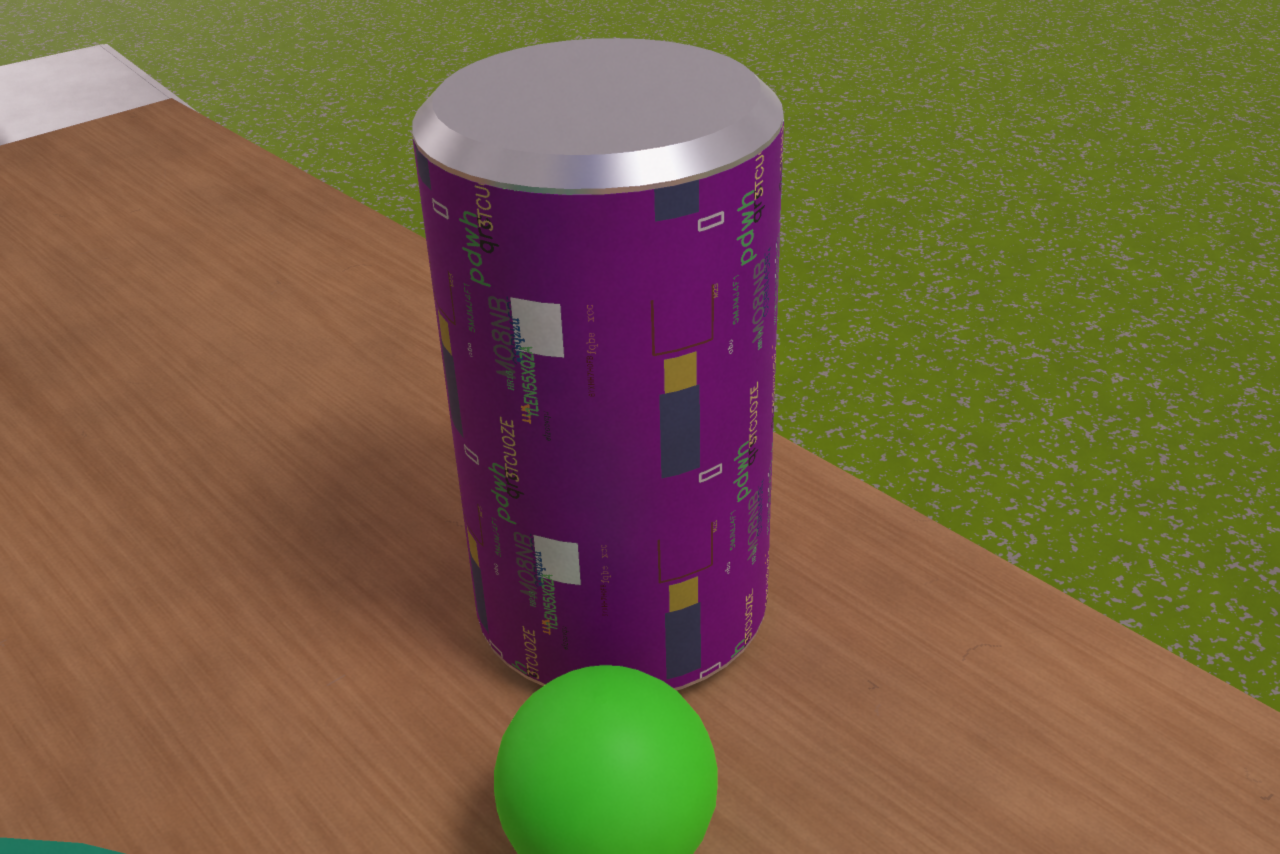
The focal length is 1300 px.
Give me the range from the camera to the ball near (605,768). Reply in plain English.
It's roughly 21.3 cm from the lens.
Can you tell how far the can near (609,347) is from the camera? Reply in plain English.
22.1 cm from the camera.
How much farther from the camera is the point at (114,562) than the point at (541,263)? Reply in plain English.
10.4 cm, approximately.
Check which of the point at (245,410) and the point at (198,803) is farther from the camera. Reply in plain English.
Farther: the point at (245,410)
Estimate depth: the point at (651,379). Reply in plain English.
The camera is 22.6 cm from the point at (651,379).
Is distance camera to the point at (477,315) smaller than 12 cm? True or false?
False.
